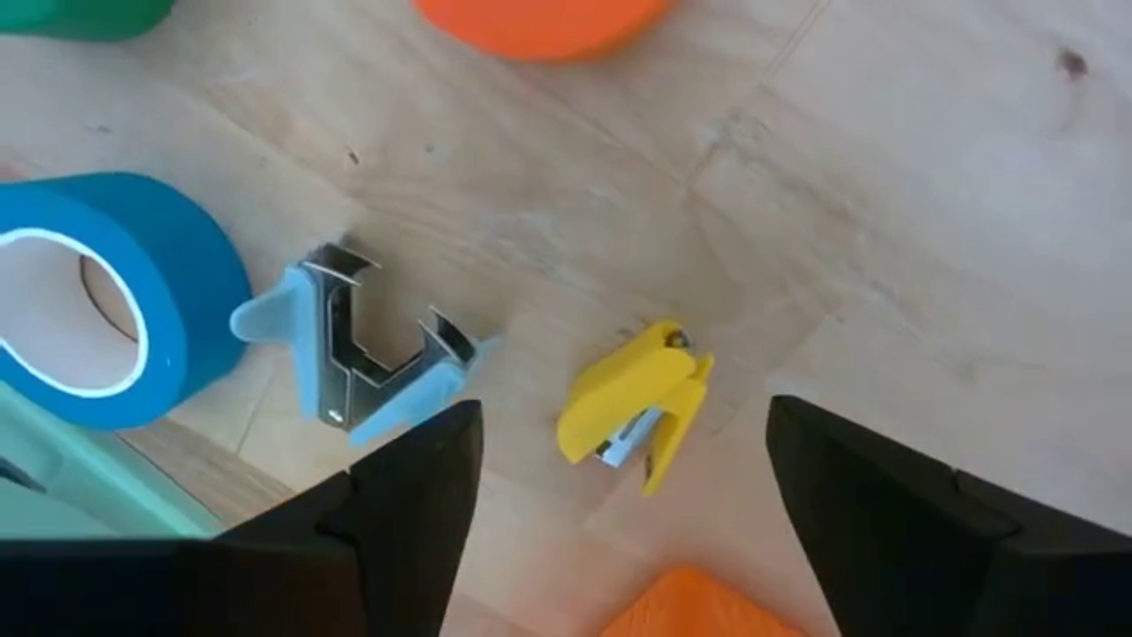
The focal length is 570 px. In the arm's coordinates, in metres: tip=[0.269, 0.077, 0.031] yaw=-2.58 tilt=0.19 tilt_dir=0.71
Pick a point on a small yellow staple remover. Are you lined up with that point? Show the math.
Small yellow staple remover: pixel (634, 406)
Where the gripper would land: (634, 361)
Gap right in the picture ≈ 0.000 m
Gap up in the picture ≈ -0.011 m
Picture right, in the arm's axes = (cos(yaw), sin(yaw)) = (cos(-2.58), sin(-2.58)) = (-0.846, -0.533)
Picture up, in the arm's axes = (-sin(yaw), cos(yaw)) = (0.533, -0.846)
Move = gap right · picture right + gap up · picture up = 0.000 · (-0.846, -0.533) + (-0.011) · (0.533, -0.846) = (-0.006, 0.009) m
New position = tip + move = (0.269, 0.077) + (-0.006, 0.009) = (0.263, 0.086) m
Distance to move = √((-0.006)² + 0.009²) = 0.011 m
Lined up (within 0.02 m)? 0.011 < 0.02, so yes
